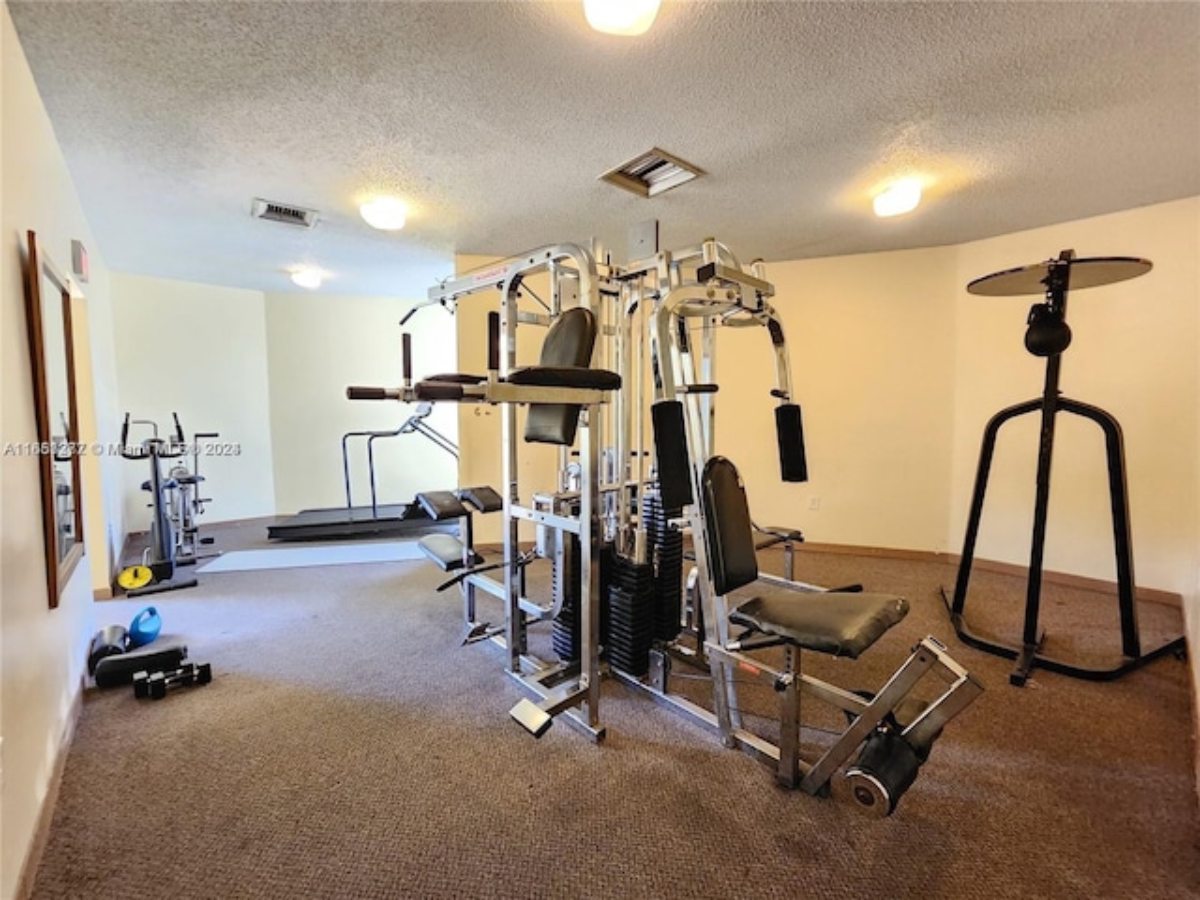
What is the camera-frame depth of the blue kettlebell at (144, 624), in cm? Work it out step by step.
Opposite edges: (145, 606), (145, 645)
Physical size parallel to the image plane ≈ 19.6 cm
Size in pixels = 645 − 606 = 39 px
Focal length ≈ 530 px
Distance = focal length × physical size / size in pixels = 530 × 19.6 / 39 = 266.4 cm
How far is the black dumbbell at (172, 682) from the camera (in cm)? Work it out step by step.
Opposite edges: (133, 689), (212, 672)
Physical size parallel to the image plane ≈ 35.1 cm
Size in pixels = √((212 − 133)² + (689 − 672)²) = 81 px
Distance = focal length × physical size / size in pixels = 530 × 35.1 / 81 = 229.7 cm
